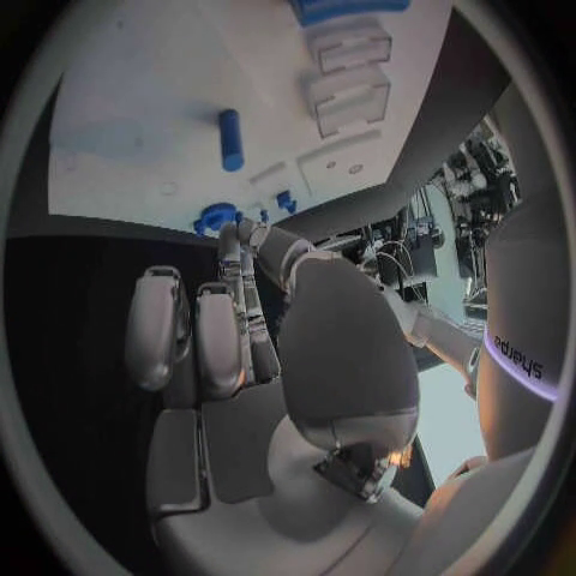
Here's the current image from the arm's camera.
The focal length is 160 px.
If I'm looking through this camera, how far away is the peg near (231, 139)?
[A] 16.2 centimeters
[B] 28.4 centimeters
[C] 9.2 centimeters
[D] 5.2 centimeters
[C]
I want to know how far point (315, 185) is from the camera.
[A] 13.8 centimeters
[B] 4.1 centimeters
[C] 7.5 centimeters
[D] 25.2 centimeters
[D]
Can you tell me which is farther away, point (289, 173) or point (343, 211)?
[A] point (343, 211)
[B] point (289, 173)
[A]
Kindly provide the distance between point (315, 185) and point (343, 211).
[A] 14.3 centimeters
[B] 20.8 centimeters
[B]
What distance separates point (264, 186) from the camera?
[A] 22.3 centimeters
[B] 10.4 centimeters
[A]
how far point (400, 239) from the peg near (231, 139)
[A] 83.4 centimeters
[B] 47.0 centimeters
[A]
